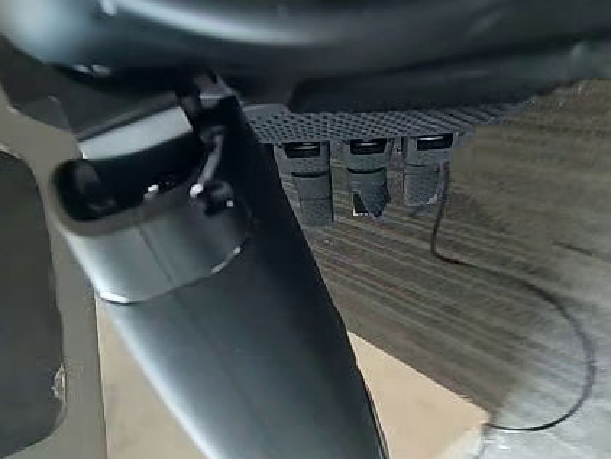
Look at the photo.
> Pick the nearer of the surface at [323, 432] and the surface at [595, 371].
The surface at [323, 432].
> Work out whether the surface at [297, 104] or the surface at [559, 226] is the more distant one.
The surface at [559, 226].
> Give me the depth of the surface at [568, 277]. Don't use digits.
Fifty-nine centimetres.
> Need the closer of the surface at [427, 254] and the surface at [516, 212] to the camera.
The surface at [516, 212].
